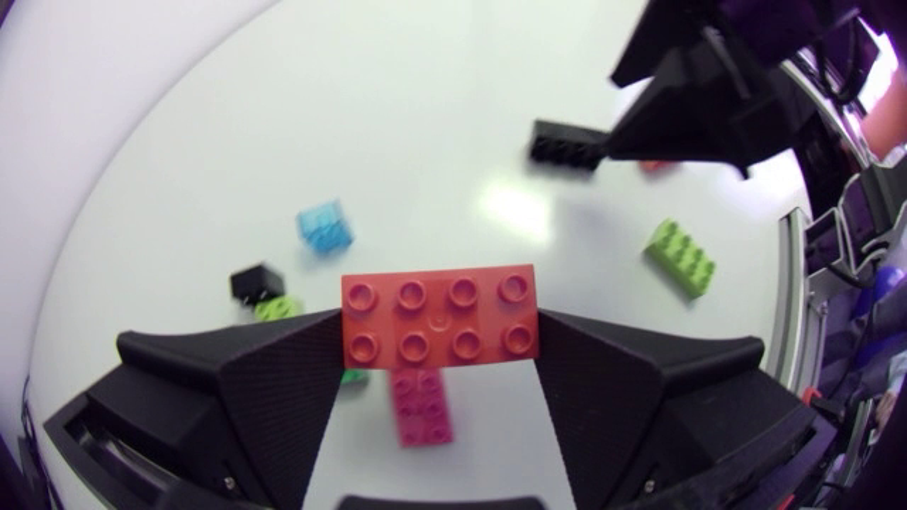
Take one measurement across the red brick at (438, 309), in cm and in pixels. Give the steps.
True size ≈ 3.4 cm
Opposite edges: (436, 269), (442, 365)
Size in the image = √((442 − 436)² + (365 − 269)²) = 96 px
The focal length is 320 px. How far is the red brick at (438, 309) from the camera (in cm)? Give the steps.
Distance = focal length × true size / size in the image = 320 × 3.4 / 96 = 11.3 cm
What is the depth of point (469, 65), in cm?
31.1
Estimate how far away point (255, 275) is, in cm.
18.9
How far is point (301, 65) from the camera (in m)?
0.332
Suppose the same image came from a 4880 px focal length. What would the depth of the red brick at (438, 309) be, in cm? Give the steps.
Distance = focal length × true size / size in the image = 4880 × 3.4 / 96 = 172.8 cm
